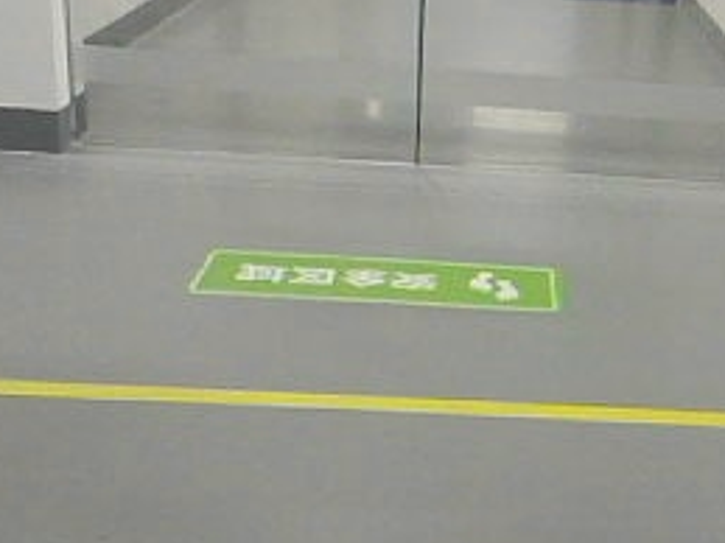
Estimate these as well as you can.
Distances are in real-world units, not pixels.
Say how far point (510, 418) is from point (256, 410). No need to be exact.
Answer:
~0.4 metres
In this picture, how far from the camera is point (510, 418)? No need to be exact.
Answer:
~2.3 metres
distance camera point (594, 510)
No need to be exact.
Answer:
~2.0 metres
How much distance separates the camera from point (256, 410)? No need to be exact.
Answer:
~2.3 metres
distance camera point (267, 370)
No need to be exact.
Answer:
~2.5 metres
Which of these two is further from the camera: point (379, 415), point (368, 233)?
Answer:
Point (368, 233)
